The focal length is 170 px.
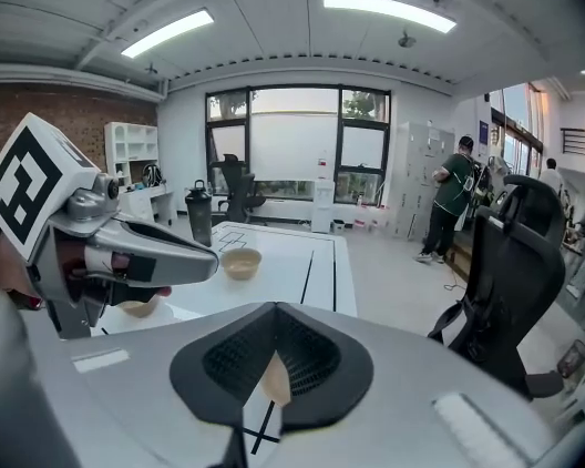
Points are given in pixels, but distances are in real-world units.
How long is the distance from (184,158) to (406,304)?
4.120m

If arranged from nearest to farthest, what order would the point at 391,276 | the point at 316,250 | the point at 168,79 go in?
the point at 316,250 → the point at 391,276 → the point at 168,79

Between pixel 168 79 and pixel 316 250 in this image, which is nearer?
pixel 316 250

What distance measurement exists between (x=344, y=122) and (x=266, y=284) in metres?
3.137

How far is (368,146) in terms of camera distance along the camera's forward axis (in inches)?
106.11

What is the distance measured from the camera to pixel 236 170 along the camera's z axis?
256.7cm

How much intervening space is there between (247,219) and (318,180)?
1.263 metres

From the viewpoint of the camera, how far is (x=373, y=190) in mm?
3049

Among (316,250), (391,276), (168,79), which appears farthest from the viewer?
(168,79)

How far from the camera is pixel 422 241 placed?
2.498 m

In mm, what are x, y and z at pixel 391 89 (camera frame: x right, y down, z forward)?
(1809, -2454, 2107)

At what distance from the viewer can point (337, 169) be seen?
2920 millimetres

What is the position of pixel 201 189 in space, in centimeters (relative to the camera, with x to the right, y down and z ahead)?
(-30.3, -14.7, 49.3)

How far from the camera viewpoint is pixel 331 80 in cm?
220.4

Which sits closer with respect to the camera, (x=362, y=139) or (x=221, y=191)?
(x=362, y=139)

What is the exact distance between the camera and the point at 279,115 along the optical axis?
2.617 m

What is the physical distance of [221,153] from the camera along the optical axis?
9.757ft

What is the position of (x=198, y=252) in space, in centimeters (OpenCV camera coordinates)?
(-8.1, 1.7, 13.2)

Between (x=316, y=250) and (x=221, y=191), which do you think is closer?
(x=316, y=250)

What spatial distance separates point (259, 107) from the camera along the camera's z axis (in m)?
2.568

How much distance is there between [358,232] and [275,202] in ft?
5.093

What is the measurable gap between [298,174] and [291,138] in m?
0.694

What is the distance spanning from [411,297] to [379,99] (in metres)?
3.172
